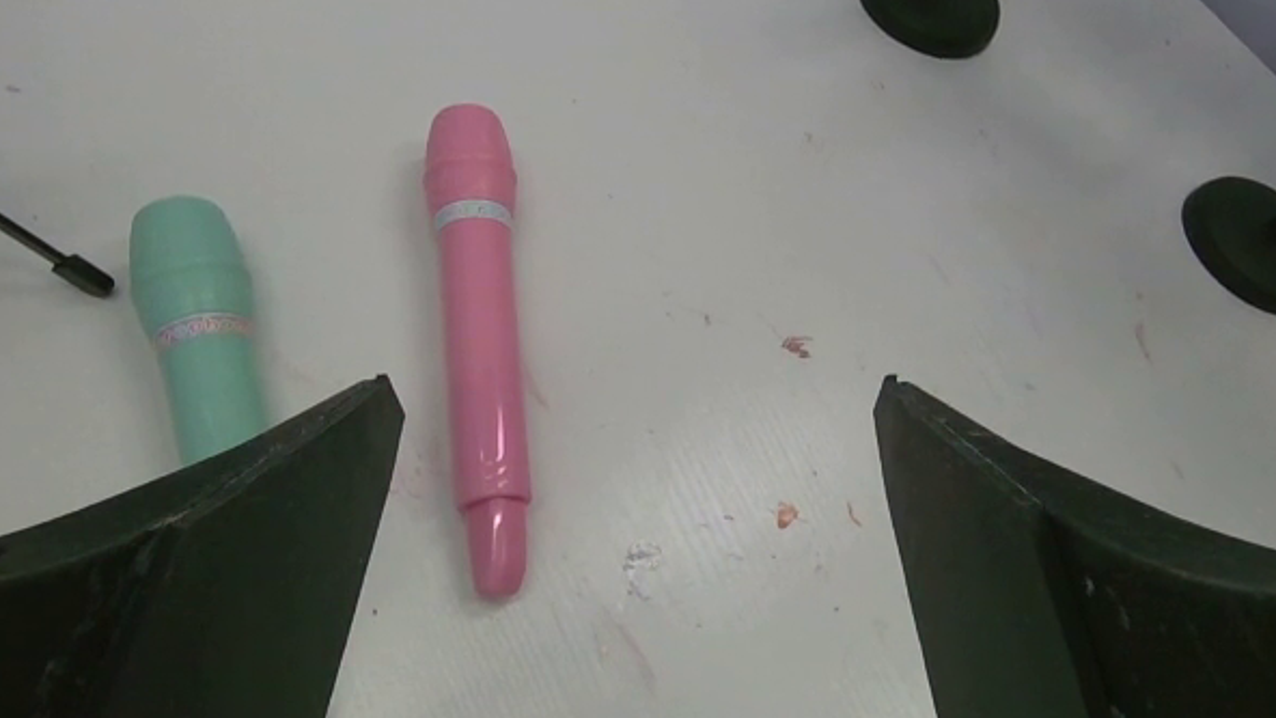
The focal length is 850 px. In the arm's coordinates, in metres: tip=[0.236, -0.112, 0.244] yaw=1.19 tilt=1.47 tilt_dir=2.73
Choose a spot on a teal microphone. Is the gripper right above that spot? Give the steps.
Teal microphone: pixel (188, 277)
Where the gripper would land: (520, 656)
Error right in the picture ≈ -0.151 m
Error up in the picture ≈ 0.129 m
Picture right, in the arm's axes = (cos(yaw), sin(yaw)) = (cos(1.19), sin(1.19)) = (0.372, 0.928)
Picture up, in the arm's axes = (-sin(yaw), cos(yaw)) = (-0.928, 0.372)
Move = error right × picture right + error up × picture up = -0.151 × (0.372, 0.928) + 0.129 × (-0.928, 0.372) = (-0.176, -0.092) m
Goal = tip + move = (0.236, -0.112) + (-0.176, -0.092) = (0.060, -0.204) m
Length of the move = √((-0.176)² + (-0.092)²) = 0.199 m
Lined up (within 0.02 m)? 0.199 ≥ 0.02, so no
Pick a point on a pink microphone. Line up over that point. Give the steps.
Pink microphone: pixel (473, 180)
Where the gripper would land: (520, 656)
Error right in the picture ≈ -0.045 m
Error up in the picture ≈ 0.201 m
Picture right, in the arm's axes = (cos(yaw), sin(yaw)) = (cos(1.19), sin(1.19)) = (0.372, 0.928)
Picture up, in the arm's axes = (-sin(yaw), cos(yaw)) = (-0.928, 0.372)
Move = error right × picture right + error up × picture up = -0.045 × (0.372, 0.928) + 0.201 × (-0.928, 0.372) = (-0.203, 0.033) m
Goal = tip + move = (0.236, -0.112) + (-0.203, 0.033) = (0.033, -0.079) m
Length of the move = √((-0.203)² + 0.033²) = 0.206 m
Already lined up (within 0.02 m)? 0.206 ≥ 0.02, so no
